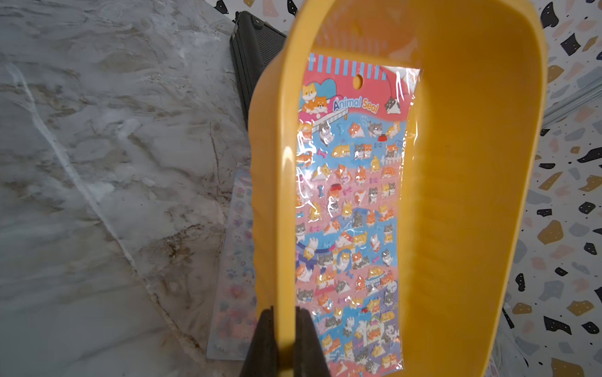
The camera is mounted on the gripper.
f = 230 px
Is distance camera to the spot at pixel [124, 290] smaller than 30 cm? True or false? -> True.
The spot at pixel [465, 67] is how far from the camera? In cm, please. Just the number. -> 13.9
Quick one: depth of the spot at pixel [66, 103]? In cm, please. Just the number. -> 19.8
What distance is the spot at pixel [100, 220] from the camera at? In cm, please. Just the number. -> 17.5
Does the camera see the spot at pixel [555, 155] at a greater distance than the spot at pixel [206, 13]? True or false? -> True.
